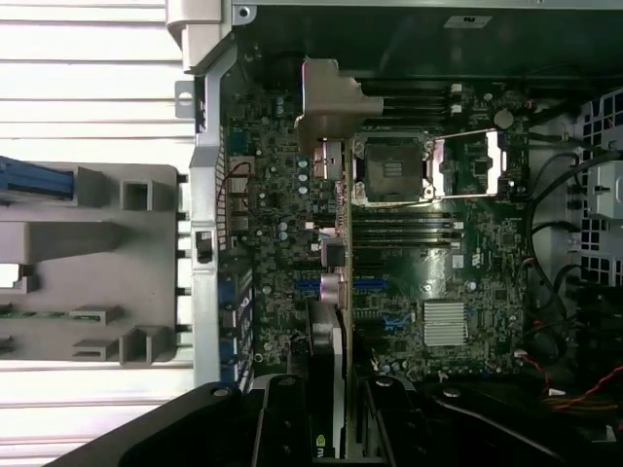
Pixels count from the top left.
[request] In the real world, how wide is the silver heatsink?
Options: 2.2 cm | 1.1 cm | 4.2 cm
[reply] 4.2 cm
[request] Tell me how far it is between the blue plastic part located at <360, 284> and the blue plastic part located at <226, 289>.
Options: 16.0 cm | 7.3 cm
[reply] 16.0 cm
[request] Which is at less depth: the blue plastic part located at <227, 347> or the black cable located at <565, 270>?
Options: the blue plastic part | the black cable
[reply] the blue plastic part
